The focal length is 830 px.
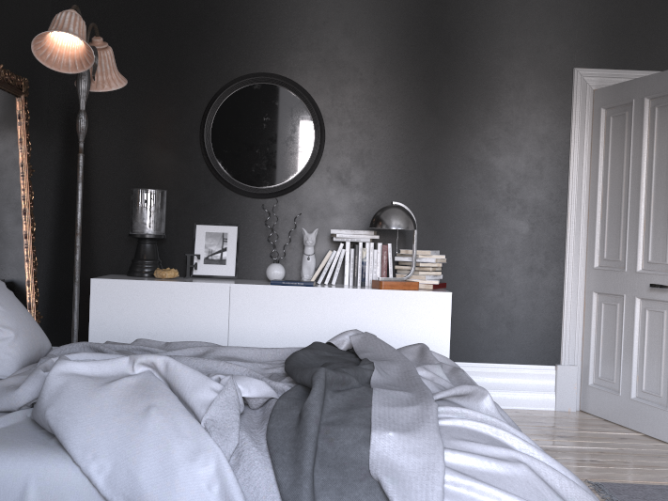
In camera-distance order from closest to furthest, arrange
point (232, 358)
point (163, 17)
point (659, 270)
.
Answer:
point (232, 358), point (659, 270), point (163, 17)

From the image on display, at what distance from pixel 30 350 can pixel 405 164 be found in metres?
3.43

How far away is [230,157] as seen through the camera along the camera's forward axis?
611 centimetres

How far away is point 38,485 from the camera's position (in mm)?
2309

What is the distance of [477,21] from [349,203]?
164cm

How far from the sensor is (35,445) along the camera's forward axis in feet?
7.94

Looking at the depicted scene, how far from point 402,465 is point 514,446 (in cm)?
47

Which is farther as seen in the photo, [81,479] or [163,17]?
[163,17]

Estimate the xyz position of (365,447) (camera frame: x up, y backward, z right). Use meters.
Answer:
(-0.55, -2.35, 0.09)

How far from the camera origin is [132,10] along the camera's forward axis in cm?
610

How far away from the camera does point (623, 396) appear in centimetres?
575

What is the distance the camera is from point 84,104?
4.66 metres

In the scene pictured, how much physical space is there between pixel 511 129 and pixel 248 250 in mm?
2143

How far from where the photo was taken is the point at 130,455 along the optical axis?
2.32 metres

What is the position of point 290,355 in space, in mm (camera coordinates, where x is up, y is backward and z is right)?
(-427, -3375, -176)

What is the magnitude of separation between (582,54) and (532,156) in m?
0.84

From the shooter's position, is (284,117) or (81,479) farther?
(284,117)

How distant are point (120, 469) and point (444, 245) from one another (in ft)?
13.8

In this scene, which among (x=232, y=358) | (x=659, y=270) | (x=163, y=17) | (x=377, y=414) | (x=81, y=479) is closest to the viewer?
(x=81, y=479)

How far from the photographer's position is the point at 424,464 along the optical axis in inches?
90.2

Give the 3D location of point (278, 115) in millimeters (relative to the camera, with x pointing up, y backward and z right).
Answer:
(995, -6113, -408)

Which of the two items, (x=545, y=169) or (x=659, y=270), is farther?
(x=545, y=169)

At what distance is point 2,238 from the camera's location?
16.4ft
